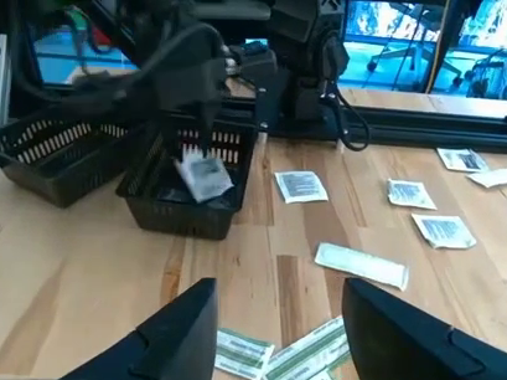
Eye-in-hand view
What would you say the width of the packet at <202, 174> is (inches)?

Around 2.0 in across.

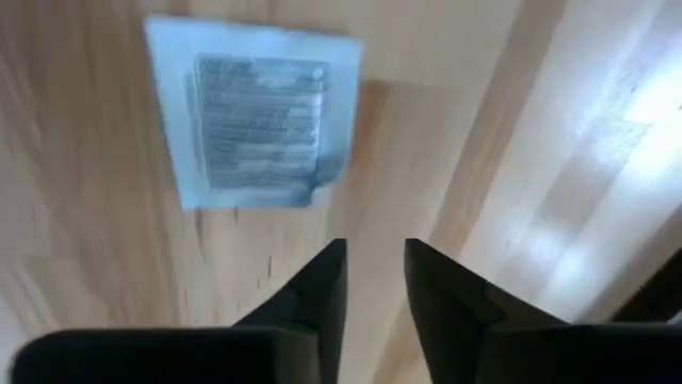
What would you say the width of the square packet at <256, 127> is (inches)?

Around 2.3 in across.

